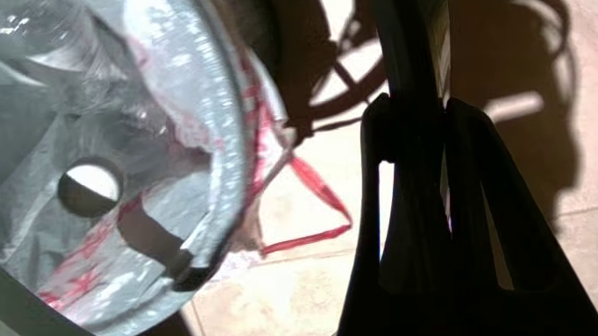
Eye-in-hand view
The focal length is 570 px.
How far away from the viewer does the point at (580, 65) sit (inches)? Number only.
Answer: 19.7
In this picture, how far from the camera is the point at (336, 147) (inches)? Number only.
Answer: 22.6
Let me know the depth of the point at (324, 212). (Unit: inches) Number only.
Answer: 23.6
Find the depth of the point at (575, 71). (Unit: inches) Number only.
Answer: 19.8
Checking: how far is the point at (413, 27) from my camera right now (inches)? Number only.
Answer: 4.4
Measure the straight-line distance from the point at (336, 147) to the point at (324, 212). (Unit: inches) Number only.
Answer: 2.9
